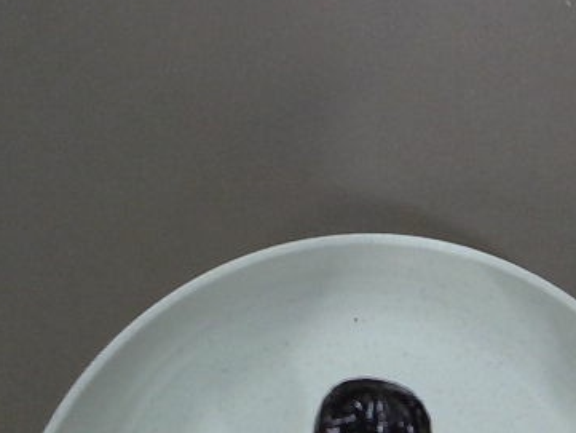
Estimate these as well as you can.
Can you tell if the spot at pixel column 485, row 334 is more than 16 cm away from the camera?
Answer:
Yes.
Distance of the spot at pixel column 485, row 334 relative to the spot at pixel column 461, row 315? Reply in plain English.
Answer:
Straight-line distance, the spot at pixel column 461, row 315 to the spot at pixel column 485, row 334: 1.0 cm.
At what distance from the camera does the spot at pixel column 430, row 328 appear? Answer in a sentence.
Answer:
The camera sees the spot at pixel column 430, row 328 at a depth of 23.2 cm.
